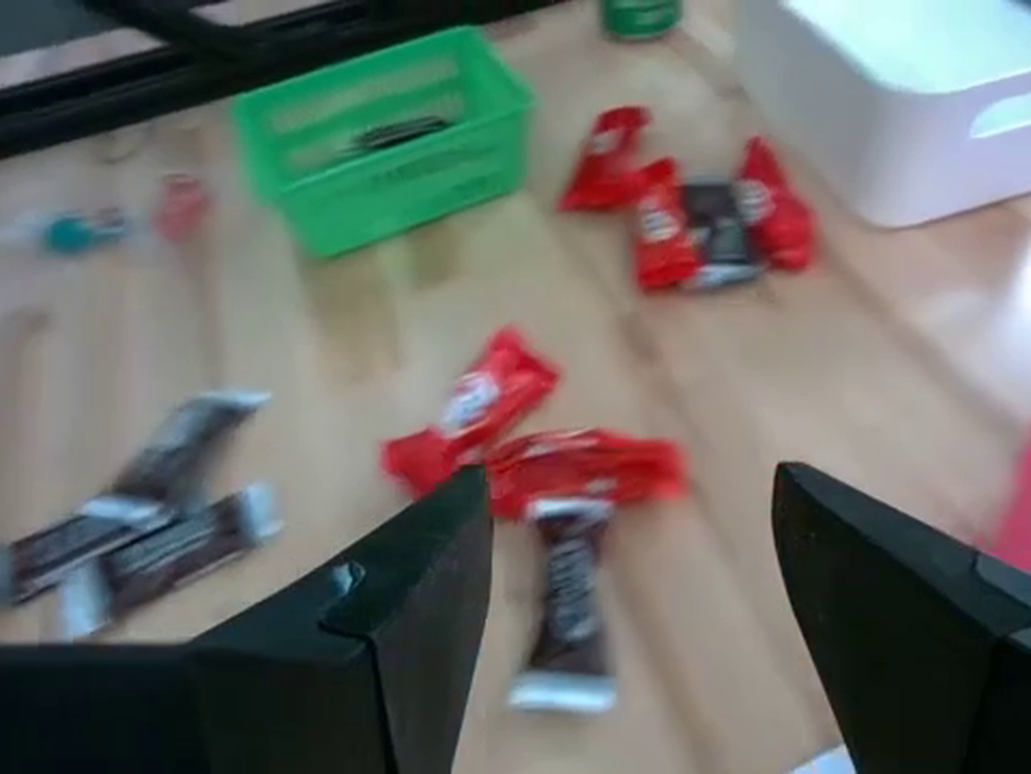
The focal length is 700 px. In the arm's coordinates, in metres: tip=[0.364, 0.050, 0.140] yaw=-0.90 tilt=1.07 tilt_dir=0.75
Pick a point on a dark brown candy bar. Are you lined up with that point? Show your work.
Dark brown candy bar: at (568, 684)
Spot straight below the gripper: (678, 738)
Gap right in the image ~ -0.034 m
Gap up in the image ~ 0.015 m
Image right, in the arm's axes = (cos(yaw), sin(yaw)) = (cos(-0.90), sin(-0.90)) = (0.622, -0.783)
Image up, in the arm's axes = (-sin(yaw), cos(yaw)) = (0.783, 0.622)
Move = gap right * image right + gap up * image up = -0.034 * (0.622, -0.783) + 0.015 * (0.783, 0.622) = (-0.009, 0.036) m
Target = tip + move = (0.364, 0.050) + (-0.009, 0.036) = (0.355, 0.086) m
Length of the move = sqrt((-0.009)**2 + 0.036**2) = 0.037 m
Lined up (within 0.02 m)? 0.037 >= 0.02, so no
